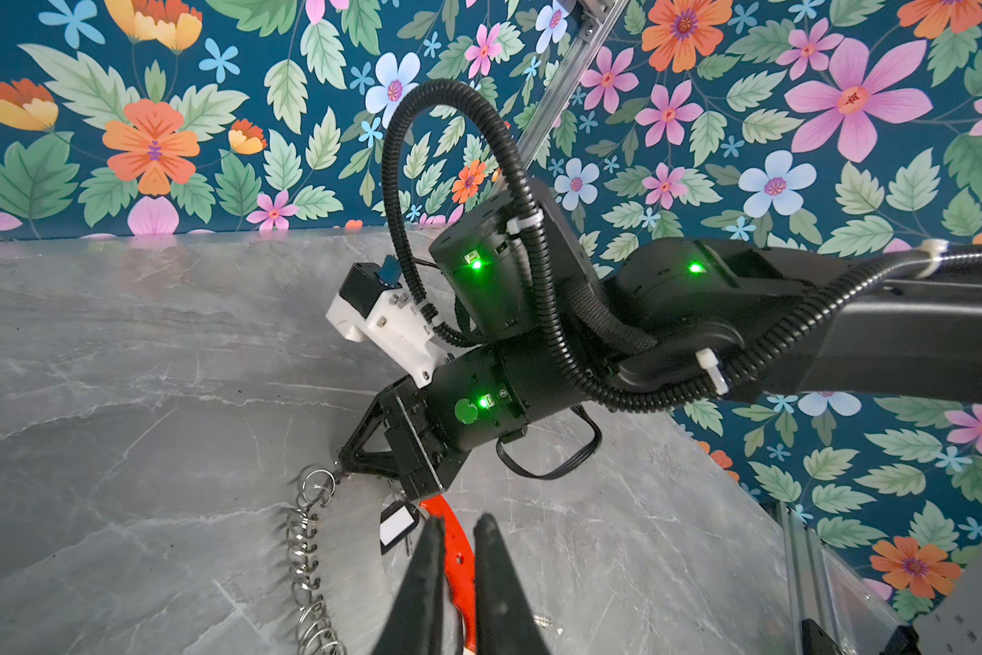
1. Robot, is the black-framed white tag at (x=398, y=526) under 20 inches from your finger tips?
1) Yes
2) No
1
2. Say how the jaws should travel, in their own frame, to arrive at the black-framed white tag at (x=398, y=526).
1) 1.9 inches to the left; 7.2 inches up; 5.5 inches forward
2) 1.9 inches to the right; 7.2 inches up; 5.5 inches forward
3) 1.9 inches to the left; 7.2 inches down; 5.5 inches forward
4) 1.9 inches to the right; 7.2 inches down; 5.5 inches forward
3
